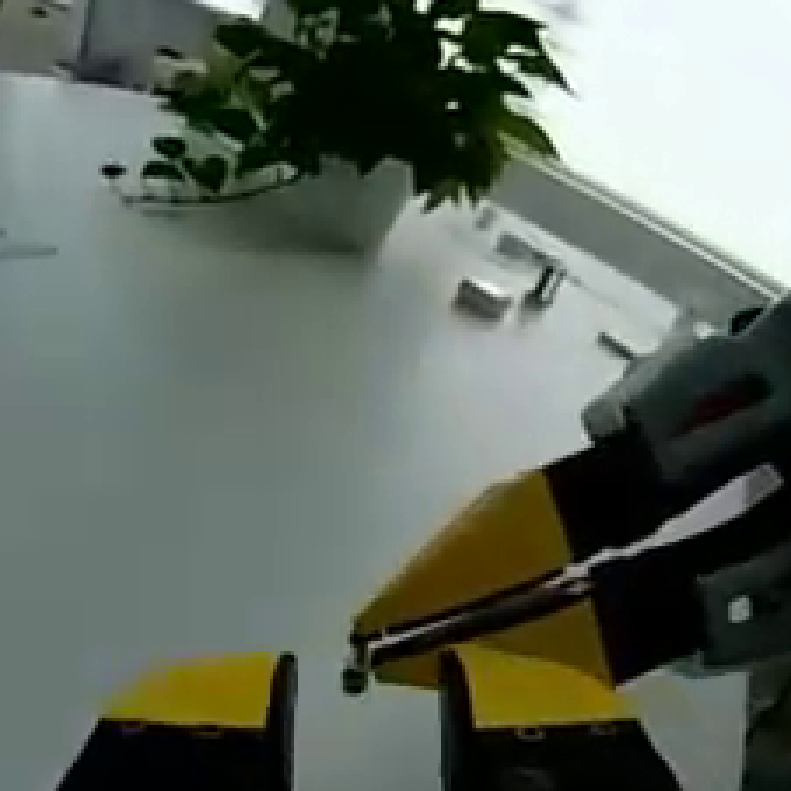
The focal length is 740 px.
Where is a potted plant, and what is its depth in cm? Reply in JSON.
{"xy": [390, 96], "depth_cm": 81.3}
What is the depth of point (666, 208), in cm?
229.3
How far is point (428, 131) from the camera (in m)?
0.817
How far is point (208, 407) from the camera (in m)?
0.435
